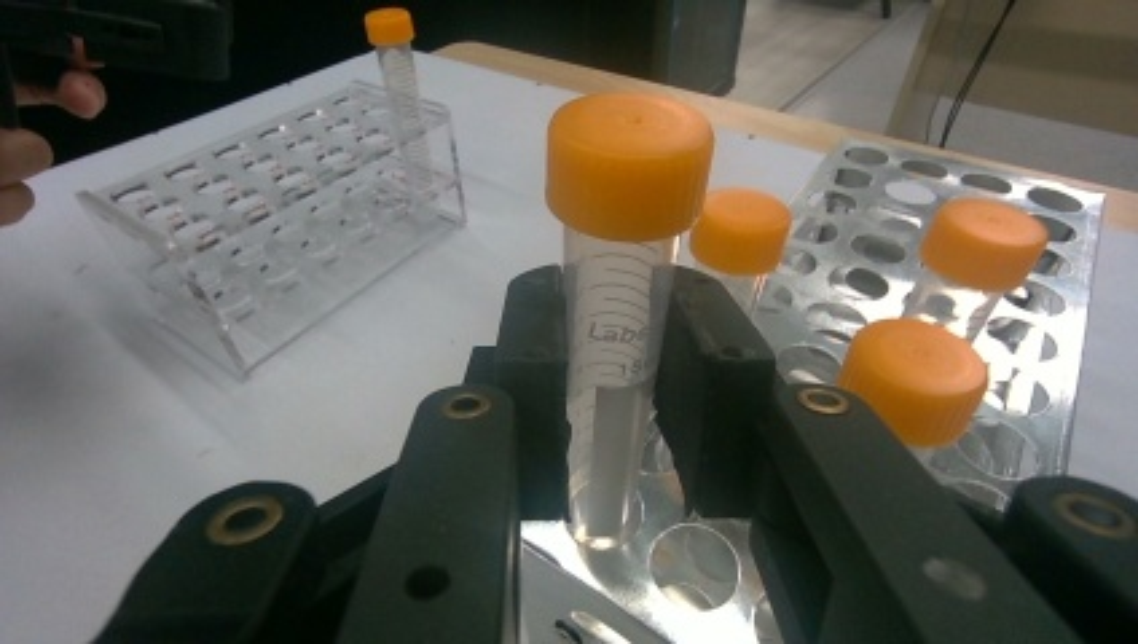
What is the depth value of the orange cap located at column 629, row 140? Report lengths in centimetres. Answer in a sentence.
From where the picture was taken, the orange cap located at column 629, row 140 is about 6.2 cm away.
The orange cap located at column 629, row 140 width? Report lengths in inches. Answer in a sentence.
The orange cap located at column 629, row 140 is approximately 0.7 in in width.
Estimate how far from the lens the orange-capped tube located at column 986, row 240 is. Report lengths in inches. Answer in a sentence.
From the lens, the orange-capped tube located at column 986, row 240 is about 4.6 in away.
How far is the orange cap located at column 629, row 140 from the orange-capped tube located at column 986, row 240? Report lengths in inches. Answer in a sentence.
The distance from the orange cap located at column 629, row 140 to the orange-capped tube located at column 986, row 240 is 3.7 in.
